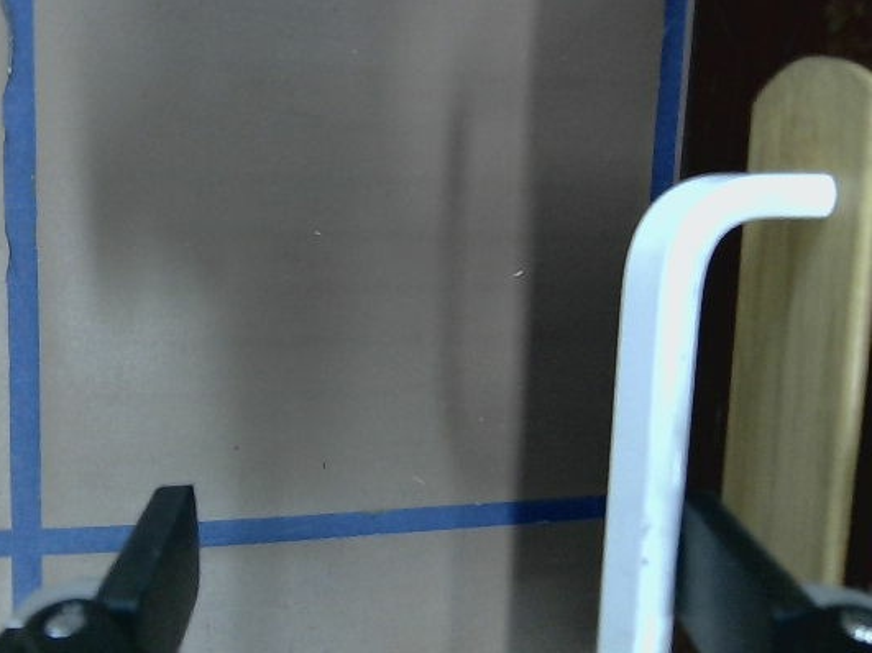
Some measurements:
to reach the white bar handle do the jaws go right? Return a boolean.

True

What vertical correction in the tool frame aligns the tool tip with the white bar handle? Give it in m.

up 0.044

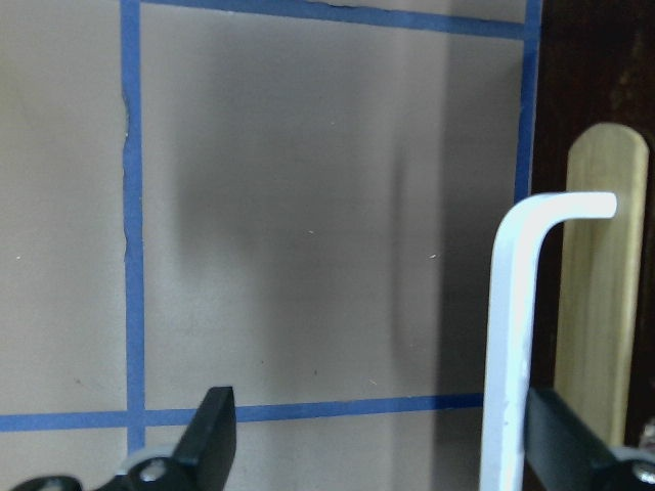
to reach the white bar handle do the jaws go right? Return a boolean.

True

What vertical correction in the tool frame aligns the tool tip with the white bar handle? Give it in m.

up 0.041

